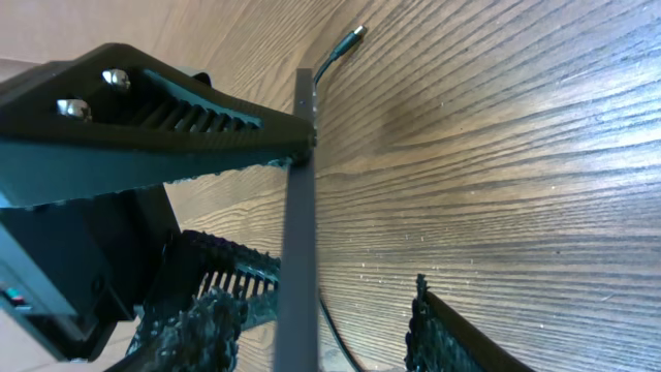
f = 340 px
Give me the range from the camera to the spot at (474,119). Around 19.0 cm
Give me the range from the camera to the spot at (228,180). Around 46.2 cm
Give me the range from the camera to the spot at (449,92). Around 20.0 cm
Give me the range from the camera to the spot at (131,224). Around 14.3 cm
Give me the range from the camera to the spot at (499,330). Around 19.0 cm
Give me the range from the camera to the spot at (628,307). Around 14.5 cm
